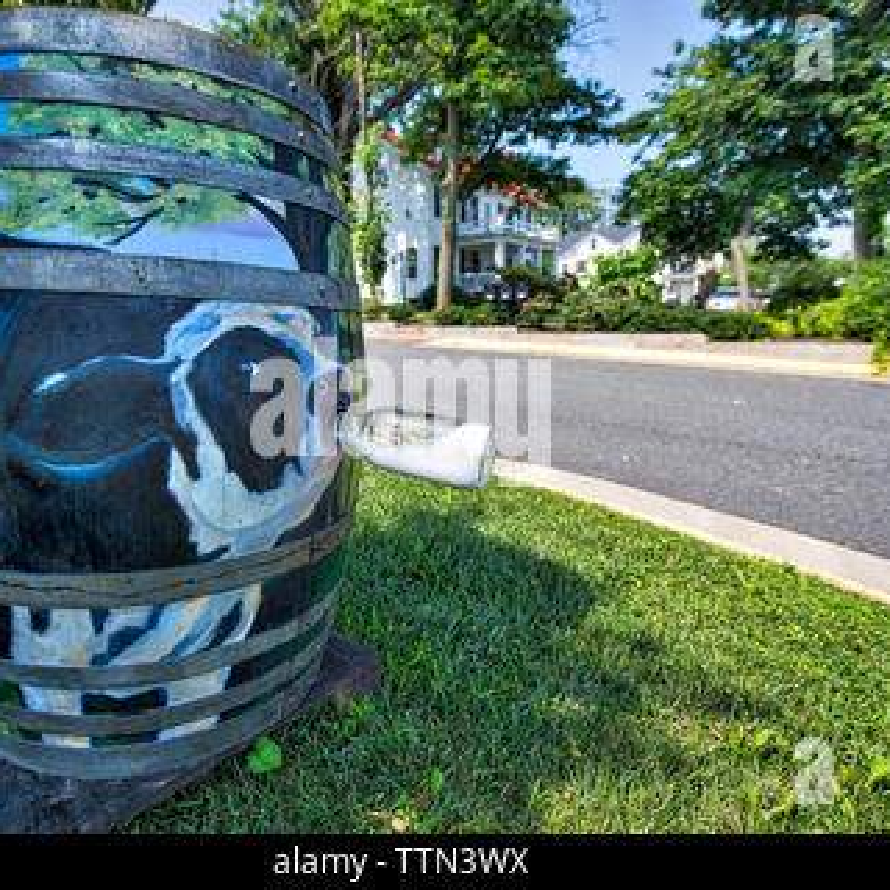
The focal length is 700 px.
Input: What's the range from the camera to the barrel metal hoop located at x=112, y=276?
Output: 86.8 centimetres or so.
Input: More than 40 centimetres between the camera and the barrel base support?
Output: yes
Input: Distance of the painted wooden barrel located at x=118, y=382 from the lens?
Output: About 88.8 centimetres.
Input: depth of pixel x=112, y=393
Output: About 88.8 centimetres from the camera.
